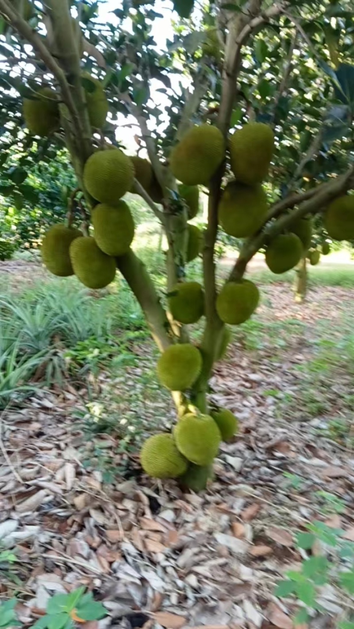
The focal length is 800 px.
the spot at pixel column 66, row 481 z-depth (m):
5.17
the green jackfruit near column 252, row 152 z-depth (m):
3.97
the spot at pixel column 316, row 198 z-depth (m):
4.19
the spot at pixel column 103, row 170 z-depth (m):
4.04
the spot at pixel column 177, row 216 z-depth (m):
4.72
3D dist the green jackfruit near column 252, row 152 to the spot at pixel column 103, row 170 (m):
0.75
